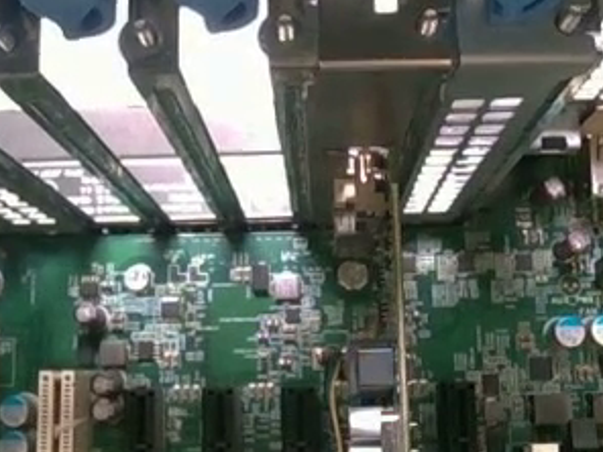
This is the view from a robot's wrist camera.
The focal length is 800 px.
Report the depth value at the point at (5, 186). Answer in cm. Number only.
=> 18
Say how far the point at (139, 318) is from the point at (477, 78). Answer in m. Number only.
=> 0.13
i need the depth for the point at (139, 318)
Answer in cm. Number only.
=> 22
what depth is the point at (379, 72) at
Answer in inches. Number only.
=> 5
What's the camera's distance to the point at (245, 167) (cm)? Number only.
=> 18
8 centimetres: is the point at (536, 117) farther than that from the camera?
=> yes
